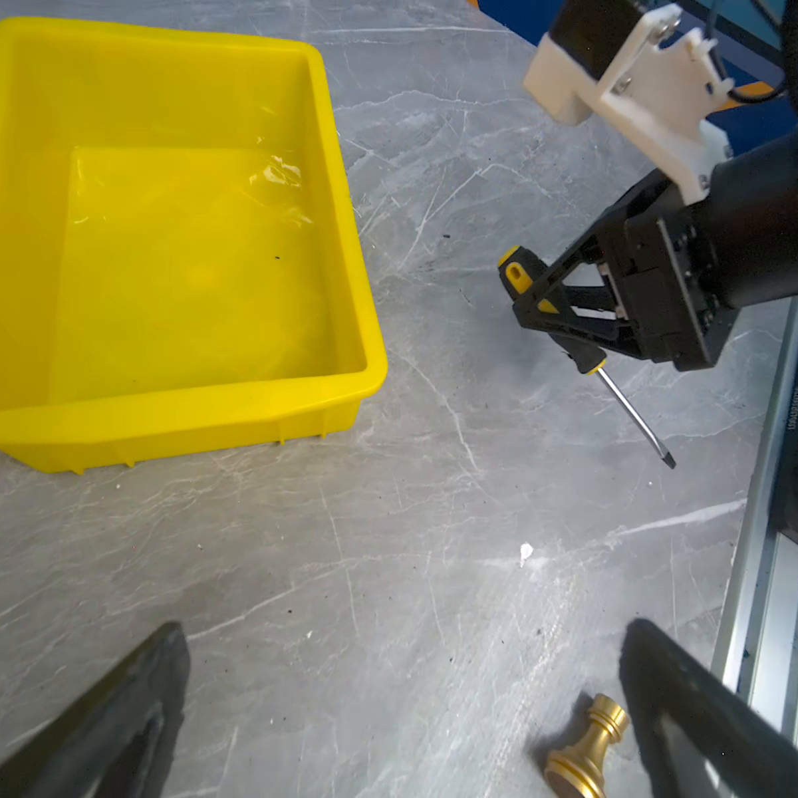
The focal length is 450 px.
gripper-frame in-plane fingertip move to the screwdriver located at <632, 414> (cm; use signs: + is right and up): (16, -7)
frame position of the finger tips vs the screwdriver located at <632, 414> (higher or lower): lower
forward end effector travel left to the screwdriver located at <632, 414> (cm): 21
